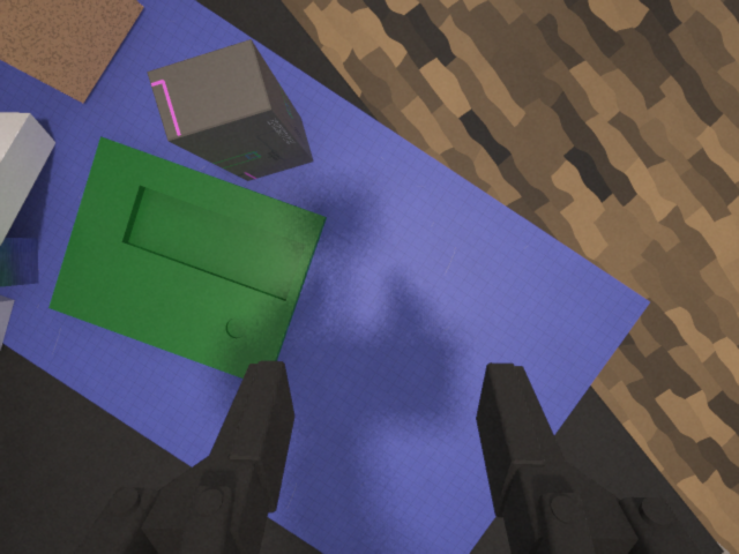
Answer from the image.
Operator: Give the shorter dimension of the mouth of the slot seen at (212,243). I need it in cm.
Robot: 4.8
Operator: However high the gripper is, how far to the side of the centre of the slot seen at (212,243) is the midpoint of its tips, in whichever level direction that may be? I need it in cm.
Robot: 14.2
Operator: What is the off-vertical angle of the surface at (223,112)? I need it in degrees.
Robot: 90
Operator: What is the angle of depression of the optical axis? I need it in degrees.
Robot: 86
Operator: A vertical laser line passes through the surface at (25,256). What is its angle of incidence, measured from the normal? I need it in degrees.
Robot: 90
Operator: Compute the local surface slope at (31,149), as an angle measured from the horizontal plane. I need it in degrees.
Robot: 90
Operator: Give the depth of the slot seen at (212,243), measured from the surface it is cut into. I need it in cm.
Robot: 0.9
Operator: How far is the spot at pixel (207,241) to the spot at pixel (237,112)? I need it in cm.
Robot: 15.9
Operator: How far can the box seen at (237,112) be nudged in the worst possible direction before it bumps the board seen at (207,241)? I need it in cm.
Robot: 0.6
